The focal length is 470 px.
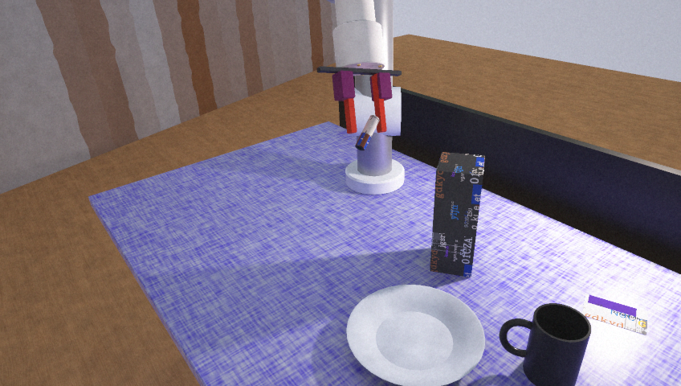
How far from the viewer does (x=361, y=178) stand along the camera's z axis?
41.91 inches

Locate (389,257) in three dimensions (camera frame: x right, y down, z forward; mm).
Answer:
(90, 119, 860)

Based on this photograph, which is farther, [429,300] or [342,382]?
[429,300]

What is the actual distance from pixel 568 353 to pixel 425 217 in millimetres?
445

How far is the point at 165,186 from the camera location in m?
1.149

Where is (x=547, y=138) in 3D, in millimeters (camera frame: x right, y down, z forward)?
(425, -111, 956)

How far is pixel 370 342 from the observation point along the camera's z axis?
0.677 metres

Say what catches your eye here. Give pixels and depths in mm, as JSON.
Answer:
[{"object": "mug", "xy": [548, 350], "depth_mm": 573}, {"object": "plate", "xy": [415, 335], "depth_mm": 688}, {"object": "box", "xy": [456, 212], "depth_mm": 748}, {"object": "battery", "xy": [367, 133], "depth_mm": 623}]

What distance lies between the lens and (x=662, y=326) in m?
0.687

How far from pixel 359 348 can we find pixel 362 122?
0.502 m

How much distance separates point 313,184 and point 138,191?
0.426 meters

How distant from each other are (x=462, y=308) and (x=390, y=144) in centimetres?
45.3

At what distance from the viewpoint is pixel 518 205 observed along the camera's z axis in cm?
99.8

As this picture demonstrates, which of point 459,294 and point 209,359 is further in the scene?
point 459,294

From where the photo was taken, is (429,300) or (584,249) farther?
(584,249)

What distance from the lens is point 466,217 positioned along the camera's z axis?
747 millimetres

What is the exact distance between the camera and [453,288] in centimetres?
78.0

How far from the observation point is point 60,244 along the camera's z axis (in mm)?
2335
